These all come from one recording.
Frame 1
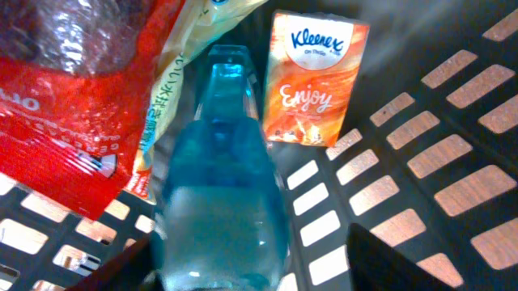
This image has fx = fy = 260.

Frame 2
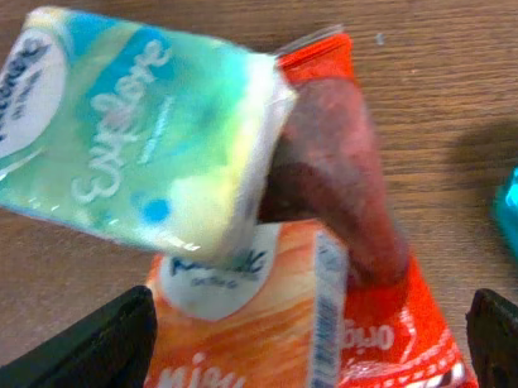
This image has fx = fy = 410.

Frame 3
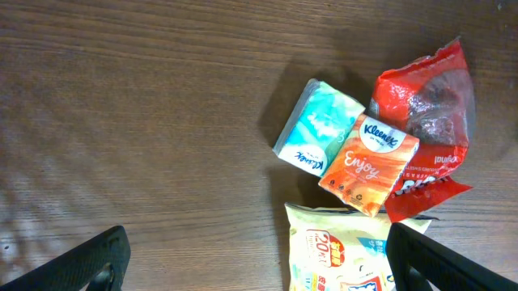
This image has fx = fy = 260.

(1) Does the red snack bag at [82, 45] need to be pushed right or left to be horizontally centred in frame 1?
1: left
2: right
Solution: 2
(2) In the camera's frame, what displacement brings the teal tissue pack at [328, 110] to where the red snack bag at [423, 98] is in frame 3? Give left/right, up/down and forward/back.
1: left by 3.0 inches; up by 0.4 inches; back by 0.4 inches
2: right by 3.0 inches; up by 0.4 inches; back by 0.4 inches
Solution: 2
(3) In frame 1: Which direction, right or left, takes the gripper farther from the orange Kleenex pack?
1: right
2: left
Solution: 2
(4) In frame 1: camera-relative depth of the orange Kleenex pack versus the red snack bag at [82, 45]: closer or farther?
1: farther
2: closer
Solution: 1
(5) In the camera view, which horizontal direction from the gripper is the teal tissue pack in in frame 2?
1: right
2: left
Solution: 2
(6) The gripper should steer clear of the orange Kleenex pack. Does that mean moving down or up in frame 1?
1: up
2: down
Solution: 2
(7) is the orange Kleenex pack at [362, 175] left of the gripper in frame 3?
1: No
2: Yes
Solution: 1
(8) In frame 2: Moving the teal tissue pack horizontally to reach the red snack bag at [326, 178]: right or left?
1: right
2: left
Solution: 1
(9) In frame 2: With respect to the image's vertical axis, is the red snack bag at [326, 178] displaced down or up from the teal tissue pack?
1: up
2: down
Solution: 2
